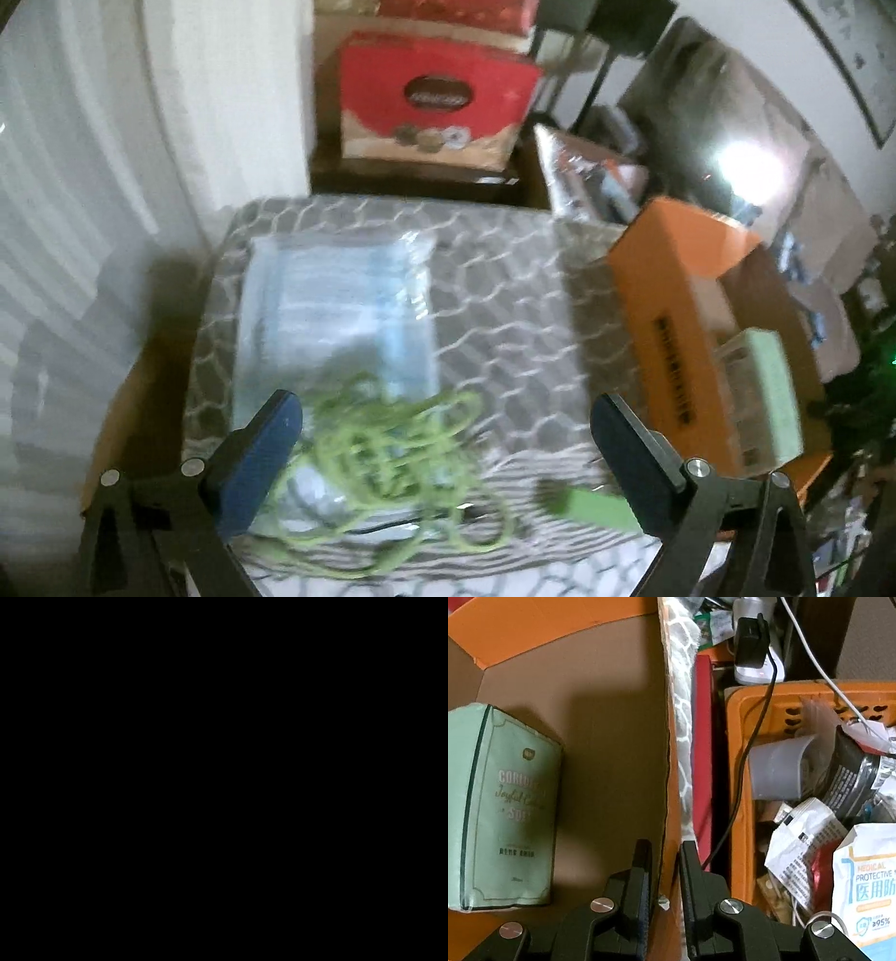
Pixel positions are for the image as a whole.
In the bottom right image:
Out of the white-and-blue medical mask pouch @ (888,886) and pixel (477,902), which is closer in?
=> pixel (477,902)
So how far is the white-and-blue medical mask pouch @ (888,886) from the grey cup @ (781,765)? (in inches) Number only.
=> 5.8
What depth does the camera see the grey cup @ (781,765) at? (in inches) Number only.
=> 10.1
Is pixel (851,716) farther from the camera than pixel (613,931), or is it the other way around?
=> pixel (851,716)
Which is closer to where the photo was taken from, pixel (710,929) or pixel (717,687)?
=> pixel (710,929)
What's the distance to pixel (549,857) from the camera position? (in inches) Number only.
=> 7.6
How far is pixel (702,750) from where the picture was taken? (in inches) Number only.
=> 12.4
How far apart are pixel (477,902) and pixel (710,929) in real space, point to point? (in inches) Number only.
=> 5.2
